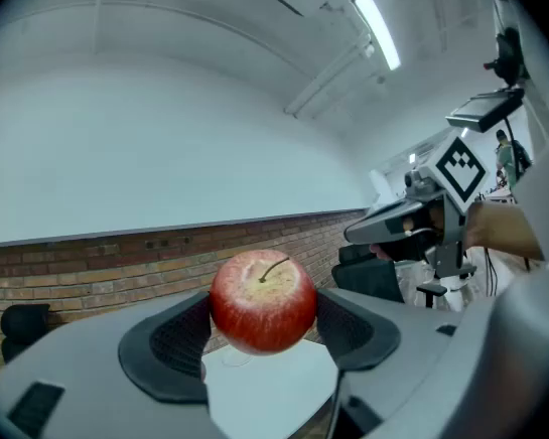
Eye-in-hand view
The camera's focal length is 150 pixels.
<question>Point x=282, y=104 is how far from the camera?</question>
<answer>177.9 cm.</answer>
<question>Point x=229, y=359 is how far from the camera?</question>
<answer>53.7 cm.</answer>
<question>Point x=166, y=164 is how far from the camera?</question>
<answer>63.2 cm.</answer>
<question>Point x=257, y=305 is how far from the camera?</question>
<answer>7.0 cm.</answer>
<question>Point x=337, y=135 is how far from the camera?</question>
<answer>303.1 cm.</answer>
